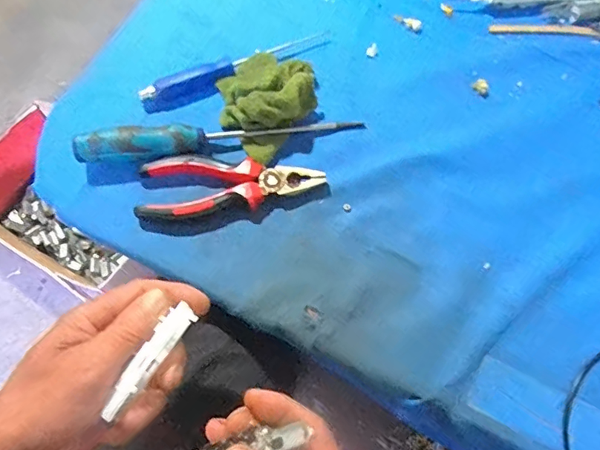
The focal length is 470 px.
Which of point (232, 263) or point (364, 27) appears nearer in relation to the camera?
point (232, 263)

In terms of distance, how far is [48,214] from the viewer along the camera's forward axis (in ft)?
3.360

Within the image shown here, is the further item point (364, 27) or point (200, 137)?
point (364, 27)

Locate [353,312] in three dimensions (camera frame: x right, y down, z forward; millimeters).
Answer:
(42, 69, 368)

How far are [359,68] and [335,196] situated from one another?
0.471 feet

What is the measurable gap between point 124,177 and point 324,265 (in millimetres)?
187

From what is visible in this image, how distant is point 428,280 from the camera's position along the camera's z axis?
0.381 meters

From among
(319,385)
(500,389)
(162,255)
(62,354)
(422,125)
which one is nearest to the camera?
(62,354)

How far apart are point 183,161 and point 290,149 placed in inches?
3.72

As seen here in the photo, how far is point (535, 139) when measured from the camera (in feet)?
1.436

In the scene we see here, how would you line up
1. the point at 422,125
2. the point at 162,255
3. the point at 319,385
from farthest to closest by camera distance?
the point at 319,385
the point at 422,125
the point at 162,255

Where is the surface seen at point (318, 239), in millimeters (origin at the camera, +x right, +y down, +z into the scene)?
(15, 12, 394)

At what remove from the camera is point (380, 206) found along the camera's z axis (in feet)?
1.341

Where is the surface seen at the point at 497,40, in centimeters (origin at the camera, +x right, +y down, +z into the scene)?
(19.8, -18.5, 47.2)

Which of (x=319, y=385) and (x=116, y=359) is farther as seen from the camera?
(x=319, y=385)

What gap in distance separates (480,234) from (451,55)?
188 millimetres

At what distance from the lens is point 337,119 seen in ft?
1.434

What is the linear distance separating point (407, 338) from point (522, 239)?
0.134m

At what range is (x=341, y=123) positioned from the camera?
1.424 feet

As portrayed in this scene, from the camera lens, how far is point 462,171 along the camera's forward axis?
0.423 metres

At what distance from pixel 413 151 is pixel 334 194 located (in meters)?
0.086

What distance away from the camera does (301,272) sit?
0.382 metres

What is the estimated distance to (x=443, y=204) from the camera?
0.410m
